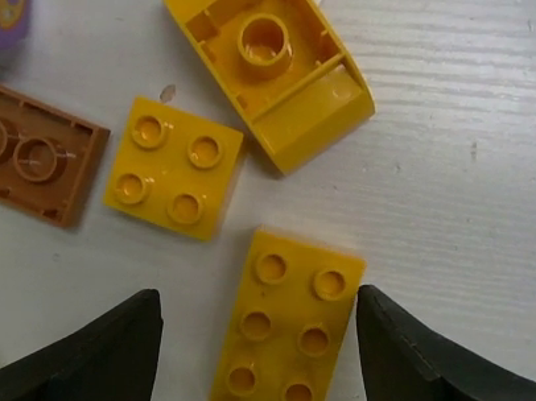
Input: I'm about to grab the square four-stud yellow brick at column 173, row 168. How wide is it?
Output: ~1.3 inches
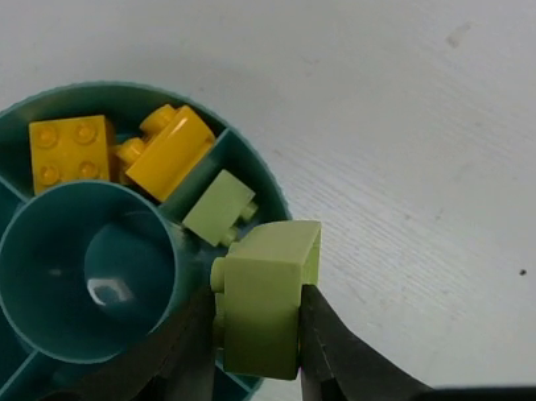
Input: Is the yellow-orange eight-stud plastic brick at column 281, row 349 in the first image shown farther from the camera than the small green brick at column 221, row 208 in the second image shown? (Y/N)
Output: N
